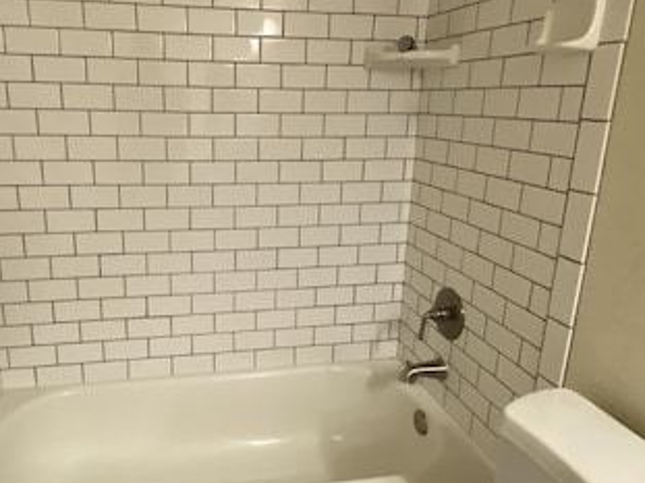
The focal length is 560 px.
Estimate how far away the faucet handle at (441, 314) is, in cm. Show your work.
Endpoints: (447, 287), (447, 341)
Physical size ~ 16.9 cm
Size in pixels = 341 - 287 = 54 px
Distance = focal length * physical size / size in pixels = 560 * 16.9 / 54 = 175.3 cm
